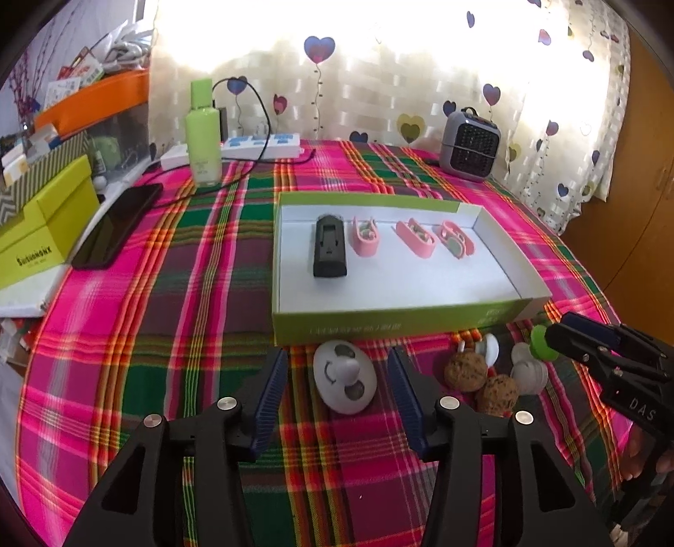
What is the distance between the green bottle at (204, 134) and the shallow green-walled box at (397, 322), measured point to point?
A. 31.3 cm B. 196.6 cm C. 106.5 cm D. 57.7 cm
A
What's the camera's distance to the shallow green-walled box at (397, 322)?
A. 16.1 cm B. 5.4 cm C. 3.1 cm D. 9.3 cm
A
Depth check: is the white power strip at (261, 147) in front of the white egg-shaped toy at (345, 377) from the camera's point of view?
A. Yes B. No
B
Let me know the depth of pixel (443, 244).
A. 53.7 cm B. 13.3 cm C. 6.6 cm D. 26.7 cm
D
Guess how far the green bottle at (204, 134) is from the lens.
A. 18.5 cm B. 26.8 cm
B
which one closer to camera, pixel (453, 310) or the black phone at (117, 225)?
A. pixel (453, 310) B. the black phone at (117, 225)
A
